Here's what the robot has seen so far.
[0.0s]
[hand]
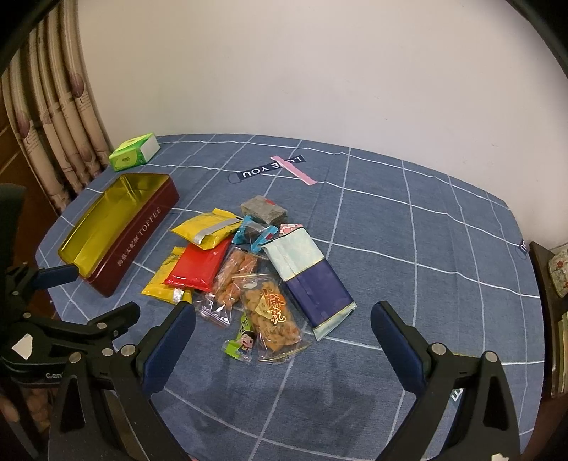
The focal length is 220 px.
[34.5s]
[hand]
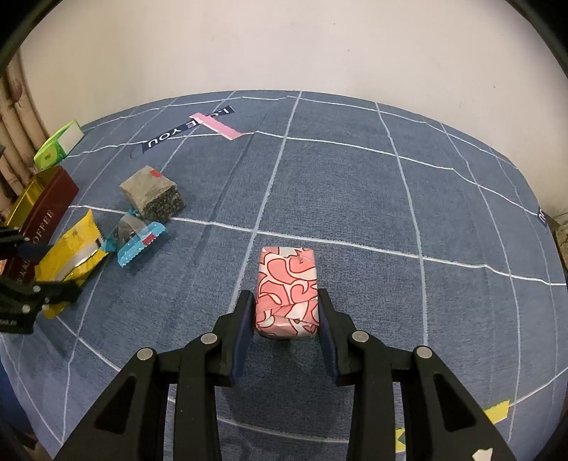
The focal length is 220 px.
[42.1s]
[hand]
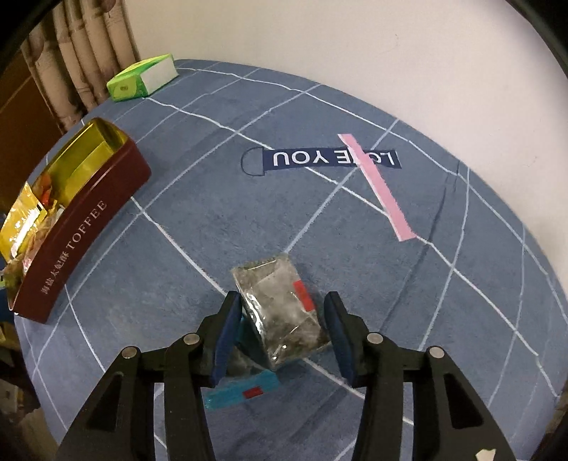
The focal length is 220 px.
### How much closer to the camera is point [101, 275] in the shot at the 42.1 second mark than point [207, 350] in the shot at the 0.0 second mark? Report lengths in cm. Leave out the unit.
6.2

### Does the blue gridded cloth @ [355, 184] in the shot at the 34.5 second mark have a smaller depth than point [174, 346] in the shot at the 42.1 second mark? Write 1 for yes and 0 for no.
0

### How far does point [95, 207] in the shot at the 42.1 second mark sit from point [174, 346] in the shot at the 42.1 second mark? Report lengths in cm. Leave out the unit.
17.0

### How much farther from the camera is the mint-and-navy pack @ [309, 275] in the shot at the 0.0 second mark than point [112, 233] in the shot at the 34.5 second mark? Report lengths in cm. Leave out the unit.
9.7

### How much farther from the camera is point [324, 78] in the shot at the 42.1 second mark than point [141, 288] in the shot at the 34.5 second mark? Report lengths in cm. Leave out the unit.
12.9

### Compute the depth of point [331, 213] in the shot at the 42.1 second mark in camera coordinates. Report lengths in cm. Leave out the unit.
16.6

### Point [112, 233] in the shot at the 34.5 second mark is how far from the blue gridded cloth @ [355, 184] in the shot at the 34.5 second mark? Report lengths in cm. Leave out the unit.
20.7

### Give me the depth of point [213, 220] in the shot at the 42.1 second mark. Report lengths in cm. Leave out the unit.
16.5

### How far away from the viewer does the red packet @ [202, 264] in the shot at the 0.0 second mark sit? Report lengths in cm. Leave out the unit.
24.8

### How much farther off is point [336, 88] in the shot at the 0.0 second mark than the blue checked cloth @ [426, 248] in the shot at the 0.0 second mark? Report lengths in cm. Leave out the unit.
9.7

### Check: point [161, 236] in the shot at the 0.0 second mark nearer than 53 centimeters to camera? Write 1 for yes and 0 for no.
1

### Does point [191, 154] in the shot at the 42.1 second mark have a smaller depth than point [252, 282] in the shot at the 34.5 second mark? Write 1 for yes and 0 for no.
0

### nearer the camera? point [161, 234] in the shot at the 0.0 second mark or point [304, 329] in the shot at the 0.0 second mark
point [304, 329] in the shot at the 0.0 second mark

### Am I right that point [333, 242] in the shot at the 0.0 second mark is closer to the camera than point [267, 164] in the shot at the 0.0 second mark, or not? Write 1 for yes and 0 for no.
1

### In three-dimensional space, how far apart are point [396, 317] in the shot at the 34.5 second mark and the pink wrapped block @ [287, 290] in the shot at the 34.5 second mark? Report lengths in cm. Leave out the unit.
7.3

